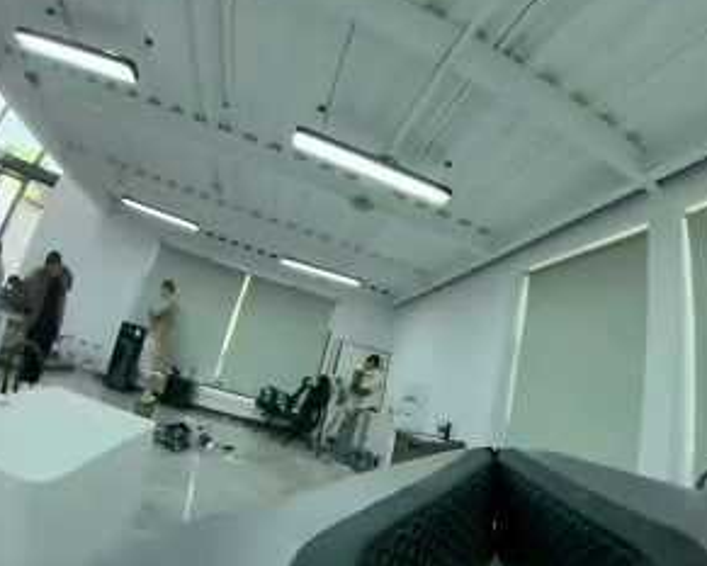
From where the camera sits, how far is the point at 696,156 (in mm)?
1469

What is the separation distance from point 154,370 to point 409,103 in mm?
5822

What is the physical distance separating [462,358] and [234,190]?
3.413 m

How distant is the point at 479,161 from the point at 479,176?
0.196 metres

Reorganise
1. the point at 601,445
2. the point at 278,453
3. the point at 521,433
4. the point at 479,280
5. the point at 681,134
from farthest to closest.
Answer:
the point at 278,453, the point at 479,280, the point at 521,433, the point at 601,445, the point at 681,134

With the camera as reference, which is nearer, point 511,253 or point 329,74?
point 329,74

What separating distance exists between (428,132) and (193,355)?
5177 mm

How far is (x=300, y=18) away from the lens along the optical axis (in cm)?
196.5

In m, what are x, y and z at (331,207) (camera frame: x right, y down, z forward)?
(-0.268, -0.859, 4.349)

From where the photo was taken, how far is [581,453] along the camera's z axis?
2150 mm

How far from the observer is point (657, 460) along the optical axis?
1.448 meters

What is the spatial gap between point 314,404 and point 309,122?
13.634ft

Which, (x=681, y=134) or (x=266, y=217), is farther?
(x=266, y=217)

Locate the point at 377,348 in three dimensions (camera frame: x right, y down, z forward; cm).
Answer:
(36.0, 104.7, 594.9)

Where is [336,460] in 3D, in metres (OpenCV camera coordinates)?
(-0.356, 2.573, 5.312)

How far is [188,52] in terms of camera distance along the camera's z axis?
2.527 meters

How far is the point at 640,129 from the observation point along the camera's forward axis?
1714mm

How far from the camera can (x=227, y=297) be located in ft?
20.290

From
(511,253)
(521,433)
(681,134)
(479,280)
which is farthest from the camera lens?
(479,280)

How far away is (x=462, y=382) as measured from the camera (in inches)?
153.41

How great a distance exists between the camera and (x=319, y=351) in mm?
6242

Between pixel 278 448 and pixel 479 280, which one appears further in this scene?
pixel 278 448

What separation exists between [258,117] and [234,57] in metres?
0.642
